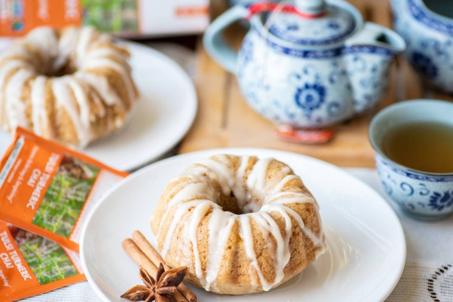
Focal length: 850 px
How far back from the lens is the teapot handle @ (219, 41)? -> 67.3 centimetres.
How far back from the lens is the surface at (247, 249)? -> 47.3 centimetres.
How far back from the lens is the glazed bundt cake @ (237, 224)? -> 47.7 centimetres.
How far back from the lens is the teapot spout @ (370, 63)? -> 60.1 centimetres.
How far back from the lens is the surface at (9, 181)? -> 52.9 centimetres.
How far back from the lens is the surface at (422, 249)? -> 53.7 centimetres.
